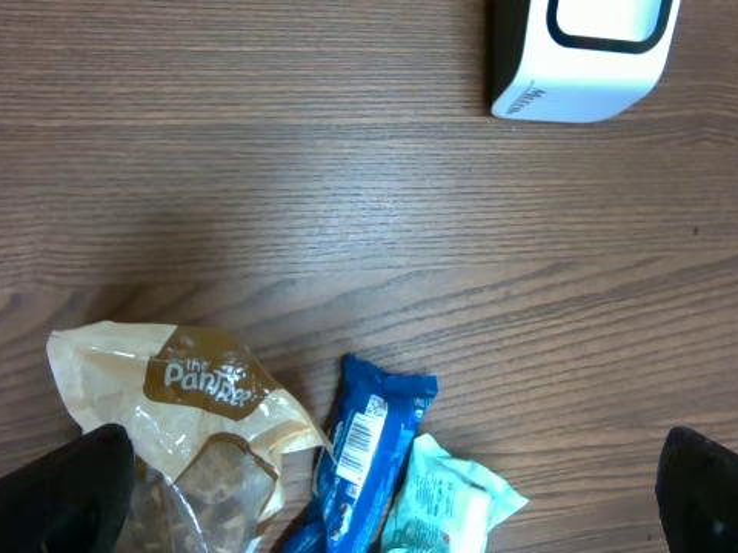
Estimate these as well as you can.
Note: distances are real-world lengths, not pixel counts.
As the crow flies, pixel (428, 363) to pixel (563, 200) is 5.6 in.
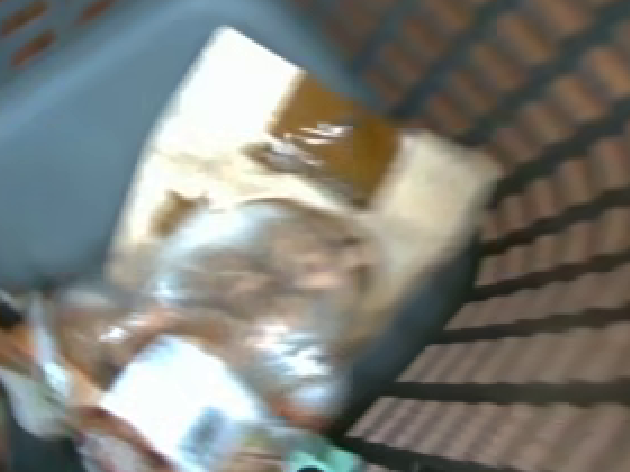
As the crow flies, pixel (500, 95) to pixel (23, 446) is 10.3 in.
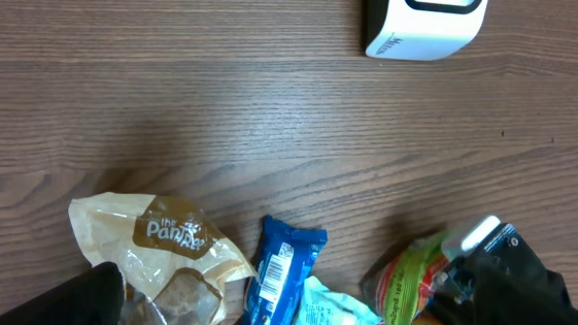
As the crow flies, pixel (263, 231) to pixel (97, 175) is 5.9 in.
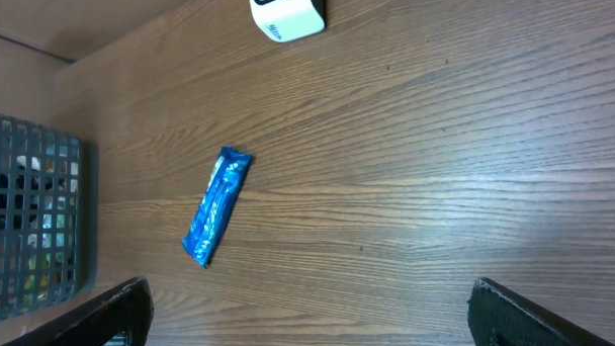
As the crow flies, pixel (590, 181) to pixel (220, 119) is 18.9 in.
